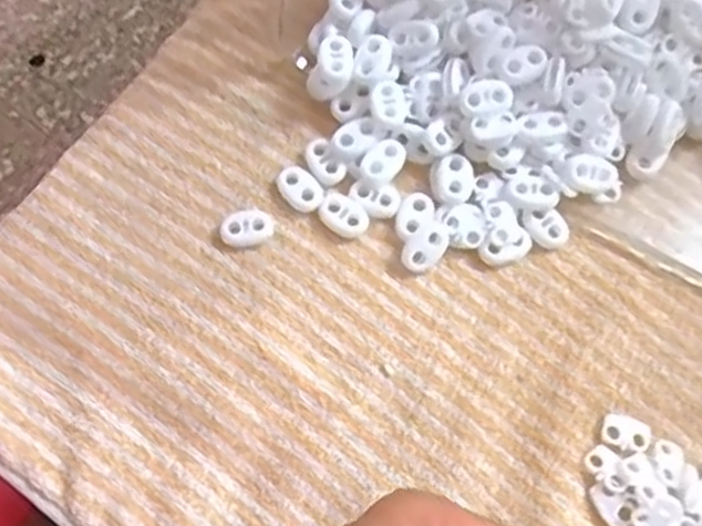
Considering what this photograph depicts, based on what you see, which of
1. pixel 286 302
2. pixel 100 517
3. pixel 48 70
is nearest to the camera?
pixel 100 517

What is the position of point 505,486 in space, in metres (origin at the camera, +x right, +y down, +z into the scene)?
(0.060, 0.086, 0.313)

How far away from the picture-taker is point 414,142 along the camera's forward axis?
1.158ft

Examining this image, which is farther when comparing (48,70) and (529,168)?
(48,70)

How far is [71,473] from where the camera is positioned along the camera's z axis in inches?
12.29

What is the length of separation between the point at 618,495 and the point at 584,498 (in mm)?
13

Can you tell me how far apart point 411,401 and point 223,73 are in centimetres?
17.5

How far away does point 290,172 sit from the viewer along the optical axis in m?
0.351

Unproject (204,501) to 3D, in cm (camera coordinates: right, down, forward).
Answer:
(-5.6, 9.1, 30.8)

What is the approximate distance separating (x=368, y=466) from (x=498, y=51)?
0.180 meters

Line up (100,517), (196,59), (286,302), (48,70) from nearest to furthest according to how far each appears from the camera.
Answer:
1. (100,517)
2. (286,302)
3. (196,59)
4. (48,70)

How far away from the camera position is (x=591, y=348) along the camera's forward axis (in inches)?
13.05

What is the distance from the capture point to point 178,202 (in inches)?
13.93

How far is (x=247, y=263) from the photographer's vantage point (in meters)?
0.344

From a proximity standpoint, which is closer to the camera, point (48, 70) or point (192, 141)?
point (192, 141)

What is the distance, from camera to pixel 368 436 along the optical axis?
319 mm

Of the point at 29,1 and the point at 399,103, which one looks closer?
the point at 399,103

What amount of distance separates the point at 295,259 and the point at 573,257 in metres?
0.118

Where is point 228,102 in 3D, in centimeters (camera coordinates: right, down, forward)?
(-5.7, -7.4, 37.1)

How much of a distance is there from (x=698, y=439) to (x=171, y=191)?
0.241 m

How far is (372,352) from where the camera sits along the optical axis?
33.1cm

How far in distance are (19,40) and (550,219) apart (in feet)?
2.756

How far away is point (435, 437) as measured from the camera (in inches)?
12.63
